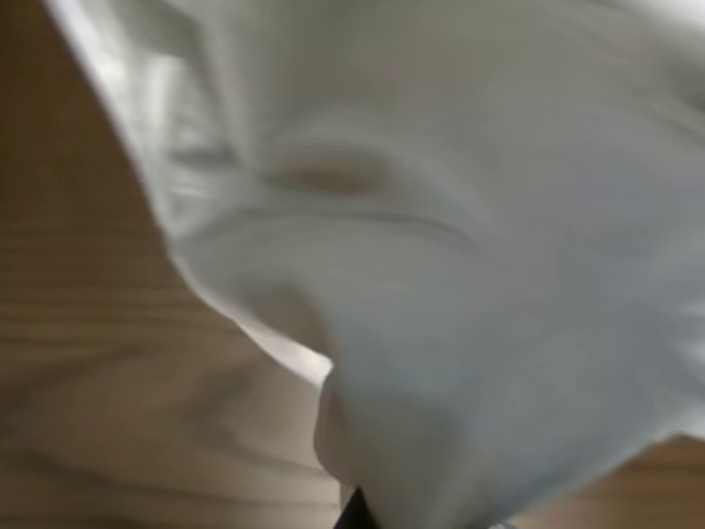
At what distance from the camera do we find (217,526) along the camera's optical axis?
284mm

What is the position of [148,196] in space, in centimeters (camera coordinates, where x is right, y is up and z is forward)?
(-7.9, 2.6, 25.4)

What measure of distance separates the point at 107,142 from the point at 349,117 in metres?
0.09

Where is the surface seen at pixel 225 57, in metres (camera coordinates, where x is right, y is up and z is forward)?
(-0.045, 0.075, 0.235)

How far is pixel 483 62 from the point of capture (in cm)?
23.8

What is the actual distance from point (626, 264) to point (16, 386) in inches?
10.10

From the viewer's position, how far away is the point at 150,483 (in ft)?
0.92

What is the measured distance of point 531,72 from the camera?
23.8 cm

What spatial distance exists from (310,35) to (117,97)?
7.5cm

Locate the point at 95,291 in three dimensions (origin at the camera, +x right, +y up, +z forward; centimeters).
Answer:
(-10.2, -1.1, 26.2)

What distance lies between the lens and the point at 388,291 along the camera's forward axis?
0.25m

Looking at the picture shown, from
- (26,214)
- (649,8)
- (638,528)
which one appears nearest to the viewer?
(649,8)

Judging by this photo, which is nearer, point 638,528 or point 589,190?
point 589,190

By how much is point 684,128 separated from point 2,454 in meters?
0.31

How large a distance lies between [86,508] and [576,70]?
0.904ft

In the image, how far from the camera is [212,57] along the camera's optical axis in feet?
0.77

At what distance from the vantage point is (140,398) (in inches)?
10.69

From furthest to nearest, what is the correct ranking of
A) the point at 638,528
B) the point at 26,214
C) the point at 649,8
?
the point at 638,528 → the point at 26,214 → the point at 649,8

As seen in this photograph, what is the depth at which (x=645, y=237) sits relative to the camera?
248 mm

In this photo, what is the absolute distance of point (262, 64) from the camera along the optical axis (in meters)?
0.24

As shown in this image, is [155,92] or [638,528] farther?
[638,528]

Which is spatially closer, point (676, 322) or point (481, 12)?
point (481, 12)

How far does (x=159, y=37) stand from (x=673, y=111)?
19.8cm
